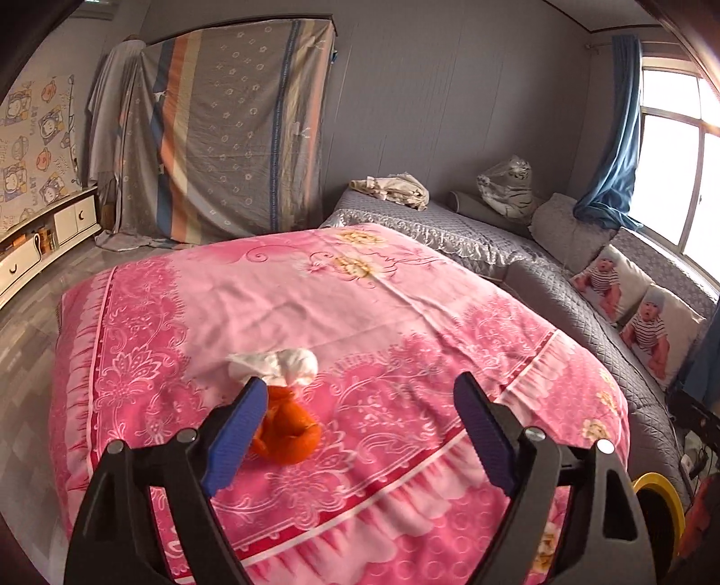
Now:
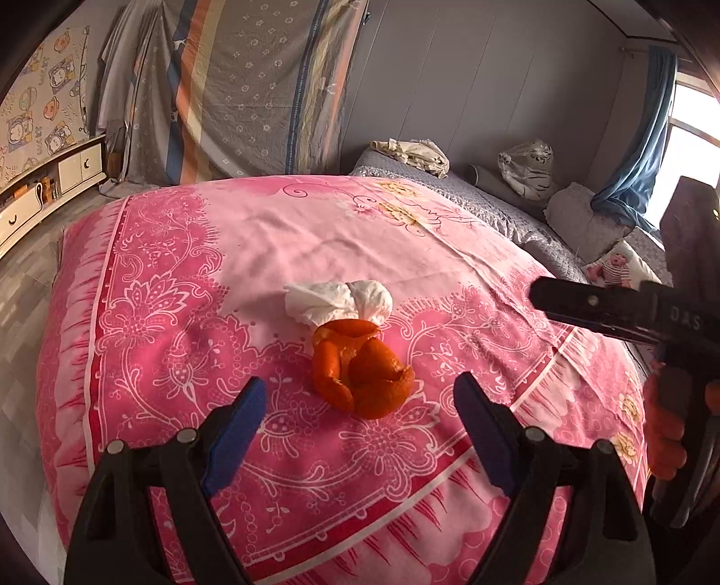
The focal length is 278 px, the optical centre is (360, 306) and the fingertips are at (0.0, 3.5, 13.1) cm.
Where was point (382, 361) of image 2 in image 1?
[291, 420]
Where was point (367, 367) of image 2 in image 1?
[282, 424]
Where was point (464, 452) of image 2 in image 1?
[373, 493]
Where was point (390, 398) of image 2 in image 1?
[295, 450]
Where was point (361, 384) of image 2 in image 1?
[280, 436]
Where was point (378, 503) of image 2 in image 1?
[288, 529]
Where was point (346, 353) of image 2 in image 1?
[270, 412]
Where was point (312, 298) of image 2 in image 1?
[245, 368]
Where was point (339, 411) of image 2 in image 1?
[265, 458]
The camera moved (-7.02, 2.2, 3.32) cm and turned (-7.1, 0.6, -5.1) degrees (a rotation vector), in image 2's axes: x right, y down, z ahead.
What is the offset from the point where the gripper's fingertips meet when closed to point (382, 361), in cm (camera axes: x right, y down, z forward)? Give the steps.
In image 1: (291, 420)
Lens distortion: too large to triangulate
Estimated depth ≈ 15.8 cm
Right of the camera = (x − centre x) × depth / focal length = (382 − 360) × 15.8 / 278 = 1.3 cm
Down from the camera = (y − centre y) × depth / focal length = (361 − 306) × 15.8 / 278 = 3.1 cm
From the fingertips = (right, down, depth) − fingertips = (1.3, 3.1, 15.8) − (0.0, 3.5, 13.1) = (1.3, -0.4, 2.7) cm
Between the fingers? no
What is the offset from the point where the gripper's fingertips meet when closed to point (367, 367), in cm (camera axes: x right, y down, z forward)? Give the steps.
In image 1: (282, 424)
Lens distortion: too large to triangulate
Estimated depth ≈ 15.6 cm
Right of the camera = (x − centre x) × depth / focal length = (367 − 360) × 15.6 / 278 = 0.4 cm
Down from the camera = (y − centre y) × depth / focal length = (367 − 306) × 15.6 / 278 = 3.4 cm
From the fingertips = (right, down, depth) − fingertips = (0.4, 3.4, 15.6) − (0.0, 3.5, 13.1) = (0.4, -0.1, 2.5) cm
Between the fingers? no
